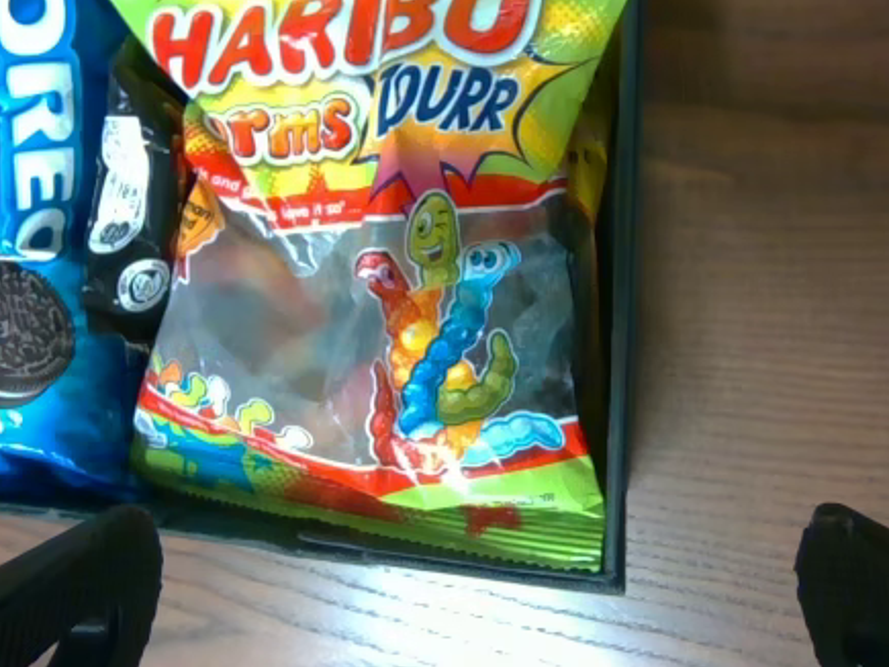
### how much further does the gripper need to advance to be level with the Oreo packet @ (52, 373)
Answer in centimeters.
About 8.2cm, forward only.

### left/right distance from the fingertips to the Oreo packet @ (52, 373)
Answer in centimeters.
Should be 11.4cm left.

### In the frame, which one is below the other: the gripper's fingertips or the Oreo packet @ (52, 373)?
The gripper's fingertips appear below the Oreo packet @ (52, 373) in the frame.

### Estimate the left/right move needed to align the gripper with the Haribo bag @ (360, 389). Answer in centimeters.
Probably 2.8cm left.

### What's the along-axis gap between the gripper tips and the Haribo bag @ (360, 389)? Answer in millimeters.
Roughly 66mm.

